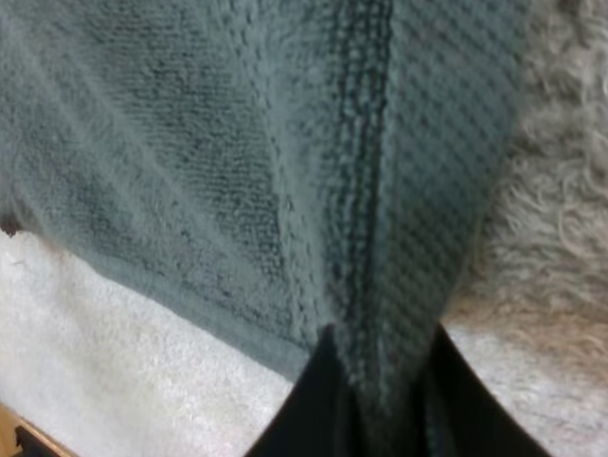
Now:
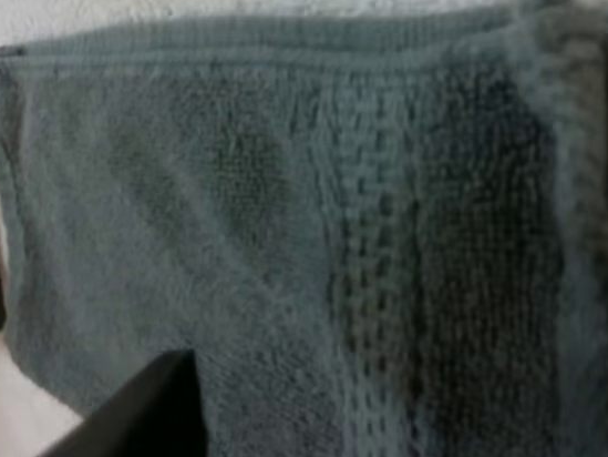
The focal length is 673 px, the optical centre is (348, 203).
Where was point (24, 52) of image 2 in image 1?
out of view
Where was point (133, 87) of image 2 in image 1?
out of view
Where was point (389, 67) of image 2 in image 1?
out of view
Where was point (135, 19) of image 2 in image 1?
out of view
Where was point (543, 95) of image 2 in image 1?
out of view
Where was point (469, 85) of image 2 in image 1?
out of view
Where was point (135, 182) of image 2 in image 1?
out of view
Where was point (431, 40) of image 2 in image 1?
out of view
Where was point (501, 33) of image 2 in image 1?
out of view
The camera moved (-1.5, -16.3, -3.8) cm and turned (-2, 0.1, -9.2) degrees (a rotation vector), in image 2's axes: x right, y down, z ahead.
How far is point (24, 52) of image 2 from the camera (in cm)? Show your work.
Same point in image 1: out of view, so can't triangulate
Depth by eye ≈ 23.4 cm
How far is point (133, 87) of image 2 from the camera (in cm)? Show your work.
Same point in image 1: out of view, so can't triangulate
Depth by eye ≈ 17.9 cm
